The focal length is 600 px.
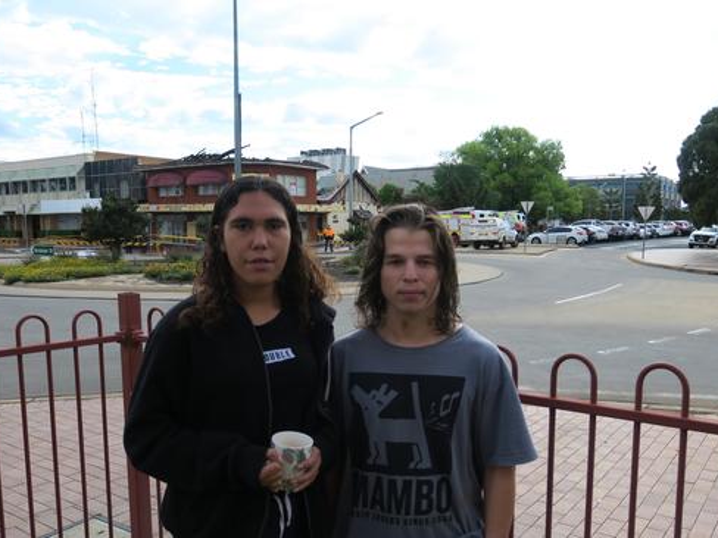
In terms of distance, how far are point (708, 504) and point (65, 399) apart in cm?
608

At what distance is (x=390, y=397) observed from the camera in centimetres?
179

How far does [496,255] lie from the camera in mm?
33072

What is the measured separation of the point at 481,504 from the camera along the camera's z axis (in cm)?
186

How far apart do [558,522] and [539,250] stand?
3282 cm

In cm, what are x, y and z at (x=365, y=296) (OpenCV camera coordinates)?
(2, 9, 197)

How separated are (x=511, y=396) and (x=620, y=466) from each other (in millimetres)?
3373

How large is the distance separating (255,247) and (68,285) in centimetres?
1823

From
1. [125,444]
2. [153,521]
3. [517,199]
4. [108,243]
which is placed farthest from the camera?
[517,199]

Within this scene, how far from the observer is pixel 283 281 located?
6.53 feet

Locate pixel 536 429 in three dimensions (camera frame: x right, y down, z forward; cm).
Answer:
(158, 144, 533)

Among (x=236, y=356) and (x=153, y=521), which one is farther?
(x=153, y=521)

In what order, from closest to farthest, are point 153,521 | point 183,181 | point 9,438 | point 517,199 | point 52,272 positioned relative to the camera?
1. point 153,521
2. point 9,438
3. point 52,272
4. point 183,181
5. point 517,199

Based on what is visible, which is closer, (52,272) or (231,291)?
(231,291)

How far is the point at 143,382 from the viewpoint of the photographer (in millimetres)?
1741

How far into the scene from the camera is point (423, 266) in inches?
72.0

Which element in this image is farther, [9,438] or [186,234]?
[186,234]

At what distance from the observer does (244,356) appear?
175 centimetres

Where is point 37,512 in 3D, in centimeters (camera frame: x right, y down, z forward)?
(-208, 158, 402)

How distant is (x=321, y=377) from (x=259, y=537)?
1.61 feet

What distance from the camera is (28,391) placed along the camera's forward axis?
6931mm

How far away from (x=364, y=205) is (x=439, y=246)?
55.4m

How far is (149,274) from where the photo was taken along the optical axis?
20.3 metres
